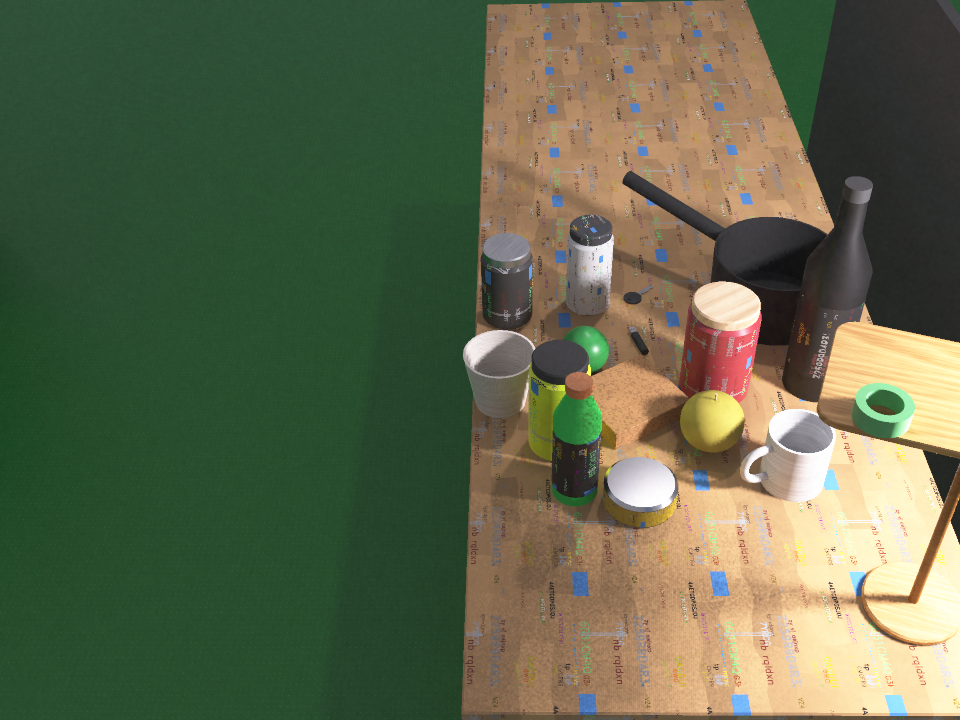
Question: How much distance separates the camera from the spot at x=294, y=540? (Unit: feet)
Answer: Approximately 7.6 feet

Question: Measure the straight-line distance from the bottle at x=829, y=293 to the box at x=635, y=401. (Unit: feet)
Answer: Approximately 0.9 feet

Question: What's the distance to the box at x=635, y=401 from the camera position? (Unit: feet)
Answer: Approximately 4.4 feet

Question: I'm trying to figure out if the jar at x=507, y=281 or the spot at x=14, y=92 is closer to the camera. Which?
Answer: The jar at x=507, y=281

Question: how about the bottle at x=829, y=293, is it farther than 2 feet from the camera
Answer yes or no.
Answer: Yes

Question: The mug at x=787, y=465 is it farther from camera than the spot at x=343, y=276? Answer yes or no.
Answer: No

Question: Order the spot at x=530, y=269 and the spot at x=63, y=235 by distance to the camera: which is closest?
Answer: The spot at x=530, y=269

